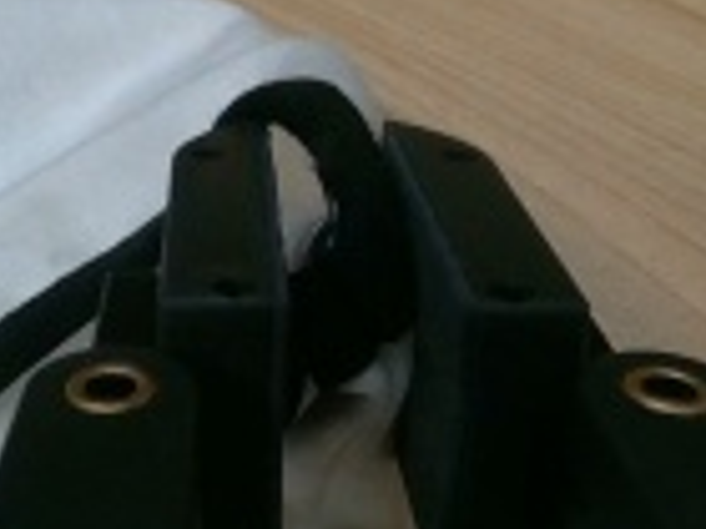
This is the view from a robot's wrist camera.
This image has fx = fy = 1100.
Query: how far is the surface at (22, 314) from the surface at (78, 32) in real life
[centimetres]
Result: 5.0cm
Query: What's nearer the camera in this picture, the surface at (683, 153) or the surface at (22, 314)?
Result: the surface at (22, 314)
Query: Is the surface at (108, 22) more in the foreground than the surface at (476, 471)? (Y/N)
Result: N
Query: How far does the surface at (698, 68) lie from the point of view of this shot in centimetres?
Result: 18.4cm
Query: Give me the depth of the surface at (78, 32). [centimetres]
Result: 17.4cm
Query: the depth at the surface at (385, 204) in centimetres?
Result: 9.4cm
Query: Q: distance between the surface at (108, 22) and the surface at (683, 153) in centimetres?
Result: 9.3cm
Query: Measure how far the surface at (385, 204) and the surface at (698, 68) are from each other. [centimetres]
Result: 10.8cm
